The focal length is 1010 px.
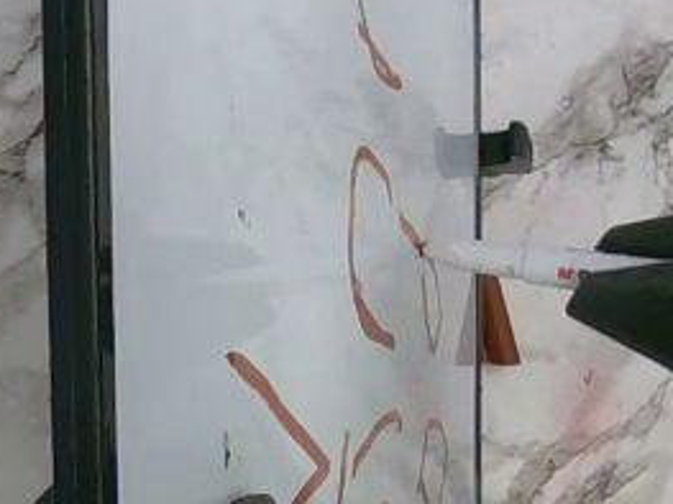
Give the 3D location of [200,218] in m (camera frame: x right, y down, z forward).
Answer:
(-0.018, -0.004, 0.136)

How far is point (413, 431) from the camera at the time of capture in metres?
0.271

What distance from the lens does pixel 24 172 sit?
0.316 metres

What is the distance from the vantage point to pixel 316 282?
0.619 ft

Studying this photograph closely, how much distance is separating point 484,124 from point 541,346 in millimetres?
94

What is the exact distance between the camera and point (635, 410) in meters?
0.454

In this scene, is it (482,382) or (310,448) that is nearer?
(310,448)

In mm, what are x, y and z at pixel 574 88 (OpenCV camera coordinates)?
(97, -66, 448)

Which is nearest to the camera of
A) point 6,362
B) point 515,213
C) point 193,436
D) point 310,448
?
point 193,436

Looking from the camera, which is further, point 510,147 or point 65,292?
point 510,147

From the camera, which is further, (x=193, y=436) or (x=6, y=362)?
(x=6, y=362)

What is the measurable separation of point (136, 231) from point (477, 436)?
0.302m

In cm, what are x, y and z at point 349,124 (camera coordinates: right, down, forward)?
(0.2, -2.6, 21.6)

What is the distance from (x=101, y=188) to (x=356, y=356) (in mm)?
115

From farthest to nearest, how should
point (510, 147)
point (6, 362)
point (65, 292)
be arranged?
point (510, 147), point (6, 362), point (65, 292)

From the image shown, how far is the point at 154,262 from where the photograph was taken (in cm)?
12.1

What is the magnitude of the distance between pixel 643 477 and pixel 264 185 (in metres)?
0.345

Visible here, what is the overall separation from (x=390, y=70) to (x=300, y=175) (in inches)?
3.34

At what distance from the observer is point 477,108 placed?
0.408m

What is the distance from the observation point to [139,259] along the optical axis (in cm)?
11.6

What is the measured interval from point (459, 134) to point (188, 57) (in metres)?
0.236

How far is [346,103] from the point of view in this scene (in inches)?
8.44

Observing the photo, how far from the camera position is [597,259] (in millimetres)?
254
